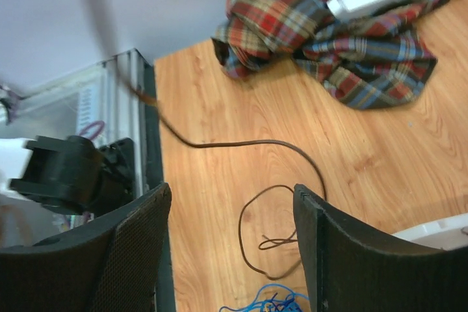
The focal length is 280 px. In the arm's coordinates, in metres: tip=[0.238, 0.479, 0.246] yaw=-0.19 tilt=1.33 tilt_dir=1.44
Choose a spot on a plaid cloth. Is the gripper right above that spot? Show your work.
Plaid cloth: pixel (366, 55)
Spot straight below the gripper: (282, 247)
Error right in the image ≈ 0.132 m
Error up in the image ≈ 0.229 m
Image right, in the arm's axes = (cos(yaw), sin(yaw)) = (cos(-0.19), sin(-0.19)) = (0.982, -0.189)
Image up, in the arm's axes = (-sin(yaw), cos(yaw)) = (0.189, 0.982)
Move = error right · image right + error up · image up = 0.132 · (0.982, -0.189) + 0.229 · (0.189, 0.982) = (0.173, 0.200) m
Target = tip + move = (0.238, 0.479) + (0.173, 0.200) = (0.411, 0.679) m
Distance to move = √(0.173² + 0.200²) = 0.264 m
Lined up (within 0.02 m)? 0.264 ≥ 0.02, so no
